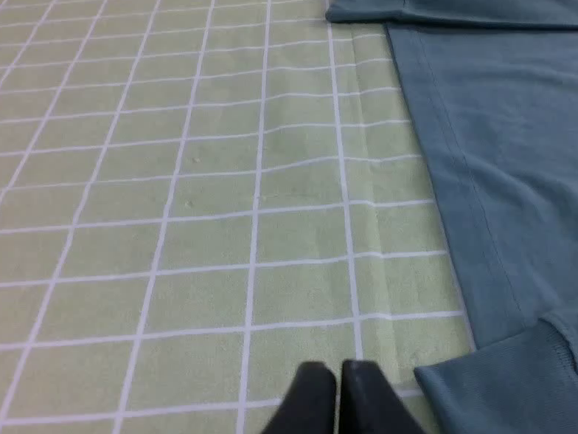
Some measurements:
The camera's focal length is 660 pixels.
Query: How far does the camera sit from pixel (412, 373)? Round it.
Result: Approx. 10 inches.
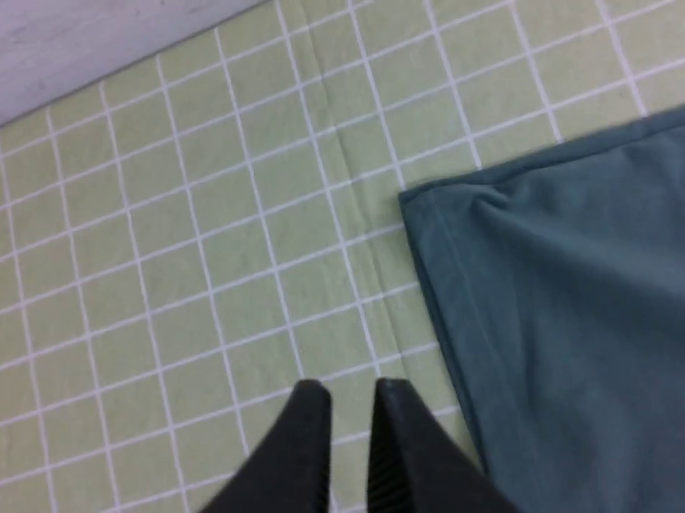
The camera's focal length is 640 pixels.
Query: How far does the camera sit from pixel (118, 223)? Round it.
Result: Approx. 18 inches.
